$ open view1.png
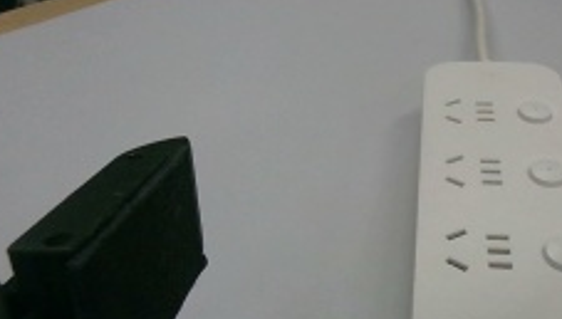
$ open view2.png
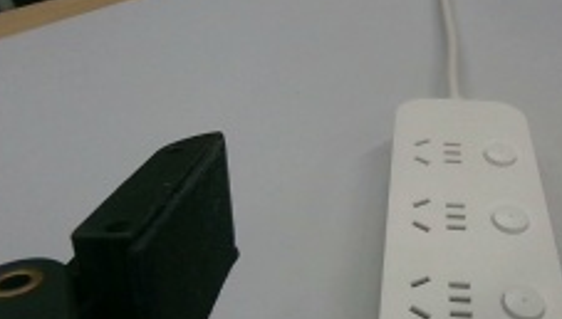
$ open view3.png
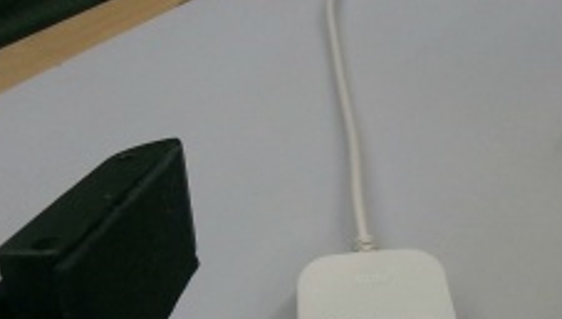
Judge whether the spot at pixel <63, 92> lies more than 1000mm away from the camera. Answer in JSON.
{"answer": false}
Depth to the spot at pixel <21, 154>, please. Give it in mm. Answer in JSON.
{"answer_mm": 389}
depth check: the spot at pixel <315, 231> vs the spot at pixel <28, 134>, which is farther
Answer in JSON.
{"answer": "spot at pixel <28, 134>"}
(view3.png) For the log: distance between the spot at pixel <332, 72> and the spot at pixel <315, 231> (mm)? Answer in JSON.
{"answer_mm": 160}
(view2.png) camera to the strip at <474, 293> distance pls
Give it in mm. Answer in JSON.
{"answer_mm": 185}
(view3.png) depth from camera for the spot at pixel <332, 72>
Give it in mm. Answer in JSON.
{"answer_mm": 420}
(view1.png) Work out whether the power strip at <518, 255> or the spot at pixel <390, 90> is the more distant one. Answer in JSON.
{"answer": "spot at pixel <390, 90>"}
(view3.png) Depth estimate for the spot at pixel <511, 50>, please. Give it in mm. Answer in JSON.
{"answer_mm": 415}
